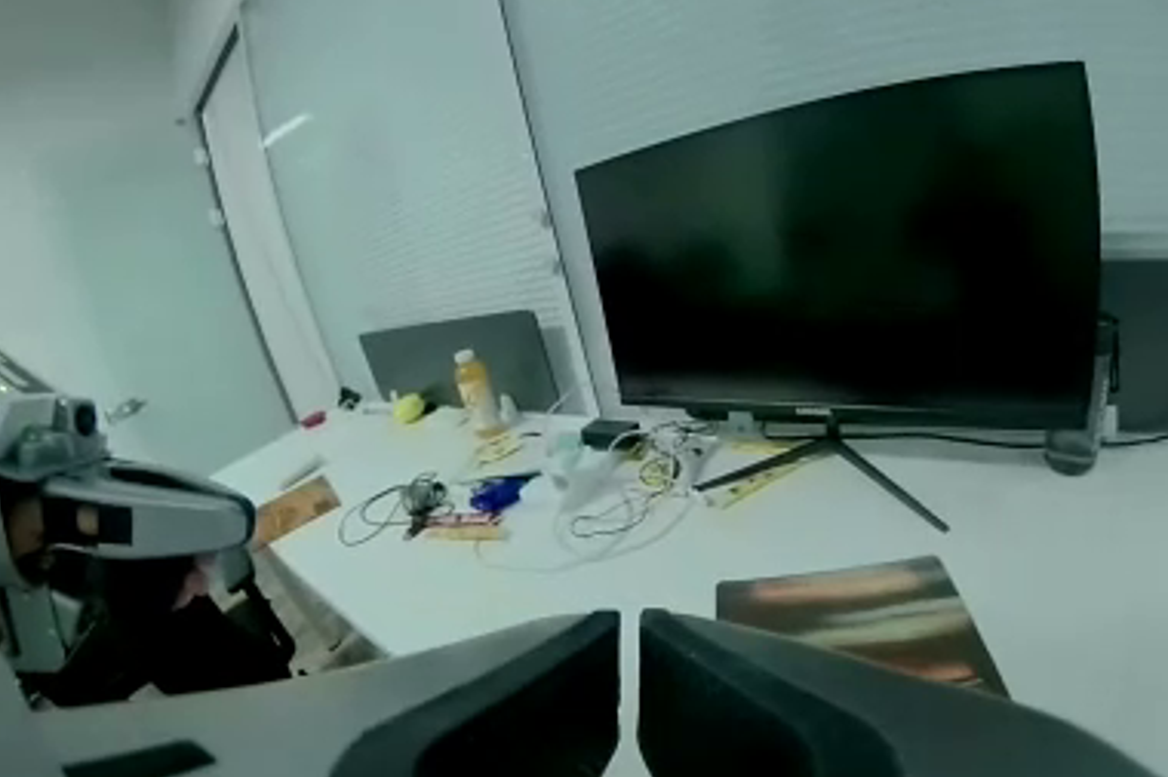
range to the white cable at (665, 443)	74.8 centimeters
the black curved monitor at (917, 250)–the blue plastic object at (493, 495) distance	65.7 centimeters
